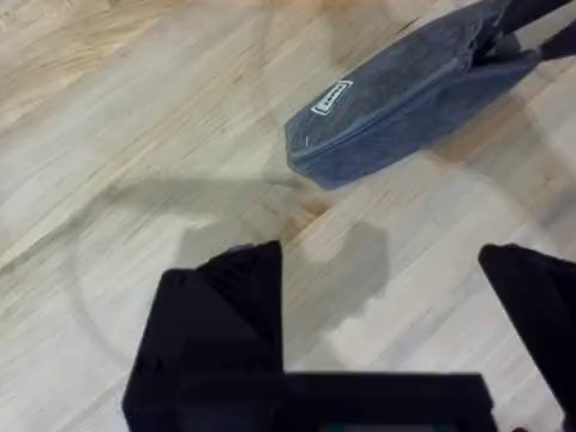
Give me the range from the camera to the spot at pixel (273, 103). (in centimeters)
From where the picture was taken, the spot at pixel (273, 103) is about 40.5 cm away.
Give me the range from the camera to the spot at pixel (69, 195). (in centimeters)
From where the picture was taken, the spot at pixel (69, 195) is about 37.5 cm away.
Give me the range from the camera to the spot at pixel (82, 217). (in centimeters)
From where the picture was taken, the spot at pixel (82, 217) is about 37.6 cm away.
Give me the range from the camera to the spot at pixel (129, 181). (in centimeters)
From where the picture was taken, the spot at pixel (129, 181) is about 38.3 cm away.
Give me the range from the camera to the spot at pixel (117, 52). (in centimeters)
From where the picture was taken, the spot at pixel (117, 52) is about 38.4 cm away.
Give me the range from the camera to the spot at pixel (0, 401). (in centimeters)
From where the picture was taken, the spot at pixel (0, 401) is about 36.1 cm away.
